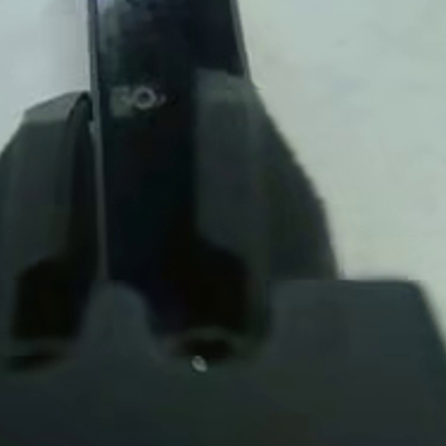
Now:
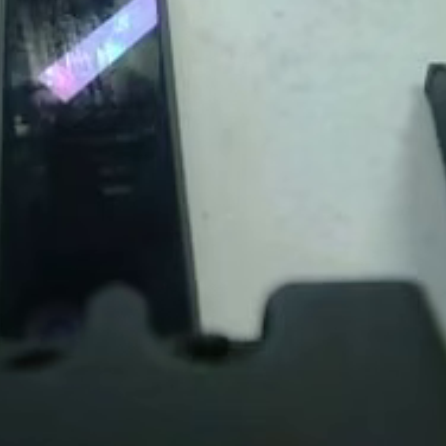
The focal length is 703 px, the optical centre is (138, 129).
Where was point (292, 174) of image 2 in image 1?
[351, 192]
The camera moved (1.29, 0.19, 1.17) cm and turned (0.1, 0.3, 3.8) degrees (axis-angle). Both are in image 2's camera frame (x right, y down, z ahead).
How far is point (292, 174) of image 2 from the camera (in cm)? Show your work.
Match in image 1: (351, 192)
Lens distortion: small
With the camera's turn undone = (351, 192) rotated by (-0.1, -0.3, -3.8) degrees = (351, 179)
Disparity in x = 351 − 292 = 59 px
Pixels from centre = 351 − 138 = 213 px
Depth = (focal length × move right − pixels from centre × move ahead) ÷ disparity = (703 × 1.29 − 213 × 1.17) ÷ 59 = (906.87 − 249.21) ÷ 59 = 657.66 ÷ 59 = 11.1 cm
